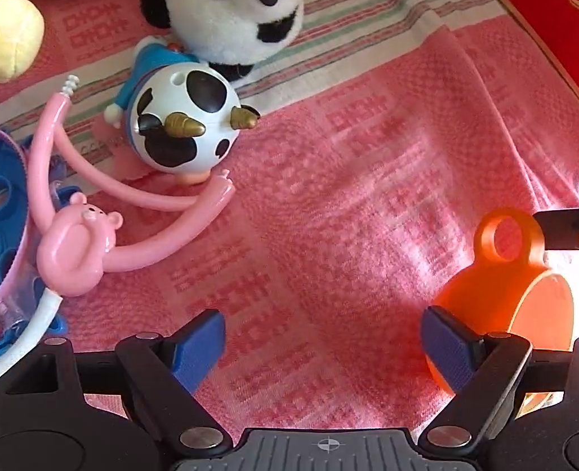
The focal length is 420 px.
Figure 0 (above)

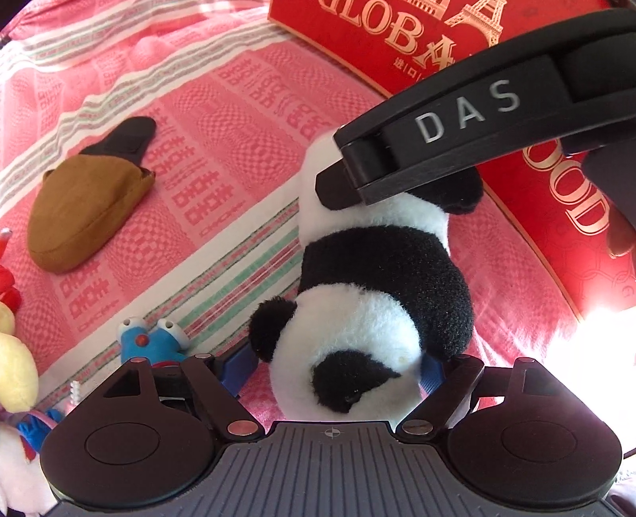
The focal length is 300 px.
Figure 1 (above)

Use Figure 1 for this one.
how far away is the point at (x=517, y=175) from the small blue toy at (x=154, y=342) 26.9 cm
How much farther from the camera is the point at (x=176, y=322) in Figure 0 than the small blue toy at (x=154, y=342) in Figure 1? 5.1 cm
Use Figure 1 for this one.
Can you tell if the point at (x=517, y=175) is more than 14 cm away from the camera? yes
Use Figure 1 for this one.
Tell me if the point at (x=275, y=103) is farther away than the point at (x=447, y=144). yes
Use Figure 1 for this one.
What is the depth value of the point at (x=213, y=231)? 18.3 cm
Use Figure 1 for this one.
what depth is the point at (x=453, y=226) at 20.9 cm
